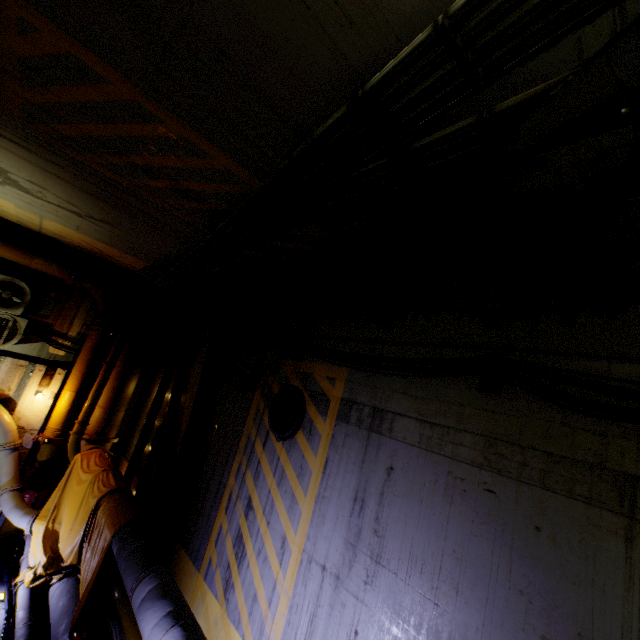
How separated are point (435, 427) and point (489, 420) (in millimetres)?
538

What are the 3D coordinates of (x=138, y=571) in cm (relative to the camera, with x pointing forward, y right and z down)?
(421, -239, 331)

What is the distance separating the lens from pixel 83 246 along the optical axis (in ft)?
27.0

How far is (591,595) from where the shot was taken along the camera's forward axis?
218 centimetres

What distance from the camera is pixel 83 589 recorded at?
5.30 metres

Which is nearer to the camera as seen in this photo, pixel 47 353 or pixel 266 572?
pixel 266 572

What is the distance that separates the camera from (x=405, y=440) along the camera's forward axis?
350 cm

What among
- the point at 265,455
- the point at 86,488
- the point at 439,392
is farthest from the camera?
the point at 86,488

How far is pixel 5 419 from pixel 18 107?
7.36 meters

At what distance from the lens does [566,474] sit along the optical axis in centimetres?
248

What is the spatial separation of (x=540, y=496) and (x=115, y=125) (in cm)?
517

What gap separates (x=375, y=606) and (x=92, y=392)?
26.7 feet

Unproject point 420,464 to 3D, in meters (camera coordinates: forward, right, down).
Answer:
(3.29, 1.03, 1.49)

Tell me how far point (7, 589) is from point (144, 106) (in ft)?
29.4

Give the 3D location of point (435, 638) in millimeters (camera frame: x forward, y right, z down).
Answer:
(2695, 973, 2683)

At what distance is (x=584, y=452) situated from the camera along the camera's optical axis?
245cm

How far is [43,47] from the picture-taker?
2574 millimetres

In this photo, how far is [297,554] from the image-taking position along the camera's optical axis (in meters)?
3.96

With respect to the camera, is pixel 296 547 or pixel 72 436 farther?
pixel 72 436

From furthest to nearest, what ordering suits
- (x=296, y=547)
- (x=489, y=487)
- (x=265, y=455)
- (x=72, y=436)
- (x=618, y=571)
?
(x=72, y=436) → (x=265, y=455) → (x=296, y=547) → (x=489, y=487) → (x=618, y=571)

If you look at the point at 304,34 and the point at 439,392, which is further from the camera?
the point at 439,392

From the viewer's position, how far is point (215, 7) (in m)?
1.94

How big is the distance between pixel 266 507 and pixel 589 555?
12.2 ft
